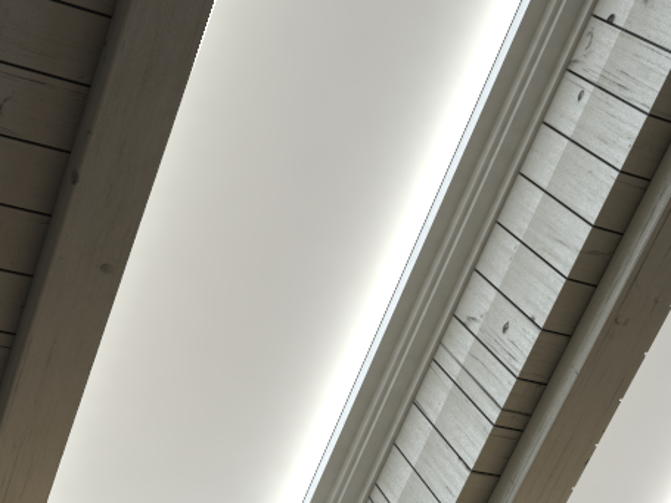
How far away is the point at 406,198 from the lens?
1616mm

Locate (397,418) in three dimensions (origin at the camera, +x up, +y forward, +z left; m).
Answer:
(-0.21, 1.64, -0.08)

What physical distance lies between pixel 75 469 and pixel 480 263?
1.83 feet

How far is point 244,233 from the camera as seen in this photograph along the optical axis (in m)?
1.55

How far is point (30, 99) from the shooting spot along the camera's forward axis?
1134 millimetres

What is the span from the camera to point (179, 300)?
155cm

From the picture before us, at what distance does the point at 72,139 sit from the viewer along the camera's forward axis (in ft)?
3.81

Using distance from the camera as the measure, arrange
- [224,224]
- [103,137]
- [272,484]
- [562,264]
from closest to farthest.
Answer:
[103,137]
[562,264]
[224,224]
[272,484]

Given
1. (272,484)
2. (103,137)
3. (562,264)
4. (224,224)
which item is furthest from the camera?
(272,484)

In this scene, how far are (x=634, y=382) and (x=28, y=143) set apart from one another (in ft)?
3.42

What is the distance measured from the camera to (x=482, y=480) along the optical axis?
1.50 m

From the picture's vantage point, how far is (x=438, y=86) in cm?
157

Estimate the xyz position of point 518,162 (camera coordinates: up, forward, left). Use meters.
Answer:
(0.10, 1.55, -0.21)

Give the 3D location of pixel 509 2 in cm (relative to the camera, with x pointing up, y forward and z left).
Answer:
(28, 156, -19)

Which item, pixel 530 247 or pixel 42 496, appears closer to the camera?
pixel 42 496

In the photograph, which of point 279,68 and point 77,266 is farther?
point 279,68

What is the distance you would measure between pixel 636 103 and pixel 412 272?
1.10 ft

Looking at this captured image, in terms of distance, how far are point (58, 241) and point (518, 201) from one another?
597 mm

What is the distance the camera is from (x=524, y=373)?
1.46 metres

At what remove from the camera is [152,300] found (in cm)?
154

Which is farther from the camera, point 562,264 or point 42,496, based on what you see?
point 562,264

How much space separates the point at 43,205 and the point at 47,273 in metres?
0.06

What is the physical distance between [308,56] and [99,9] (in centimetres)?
41
